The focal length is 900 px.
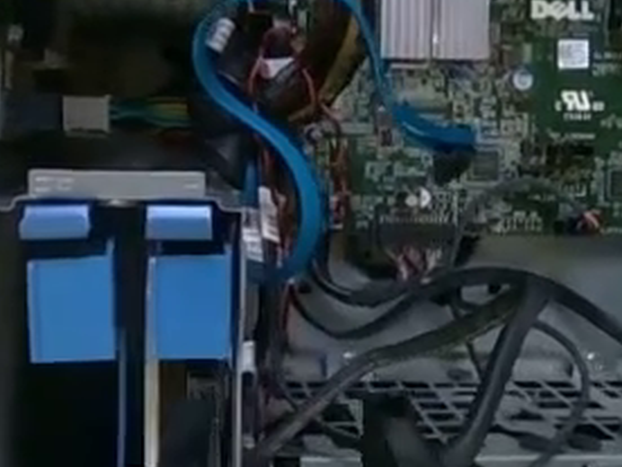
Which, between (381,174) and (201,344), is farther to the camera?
(381,174)

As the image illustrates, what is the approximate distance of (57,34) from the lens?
0.819 ft

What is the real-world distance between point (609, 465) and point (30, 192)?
206mm

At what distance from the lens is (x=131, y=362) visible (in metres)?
0.25

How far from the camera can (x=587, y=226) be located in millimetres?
378

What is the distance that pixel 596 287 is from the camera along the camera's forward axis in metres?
0.40

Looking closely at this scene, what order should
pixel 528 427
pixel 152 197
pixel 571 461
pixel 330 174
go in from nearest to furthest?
pixel 152 197 → pixel 571 461 → pixel 528 427 → pixel 330 174

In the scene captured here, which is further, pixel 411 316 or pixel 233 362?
pixel 411 316

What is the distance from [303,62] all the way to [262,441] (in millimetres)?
127

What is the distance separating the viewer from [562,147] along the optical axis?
37.7 centimetres

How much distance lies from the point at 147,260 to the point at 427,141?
170mm

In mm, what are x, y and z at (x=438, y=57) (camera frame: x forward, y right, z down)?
(358, 50, -70)

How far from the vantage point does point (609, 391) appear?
0.38 metres

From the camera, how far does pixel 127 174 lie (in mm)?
218

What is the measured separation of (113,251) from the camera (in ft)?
0.74

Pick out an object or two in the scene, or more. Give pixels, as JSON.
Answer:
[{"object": "blue wire", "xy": [278, 141]}]

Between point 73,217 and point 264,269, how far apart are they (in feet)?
0.28

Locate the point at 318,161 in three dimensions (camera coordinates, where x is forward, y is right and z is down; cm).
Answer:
(36.1, 0.3, -2.9)
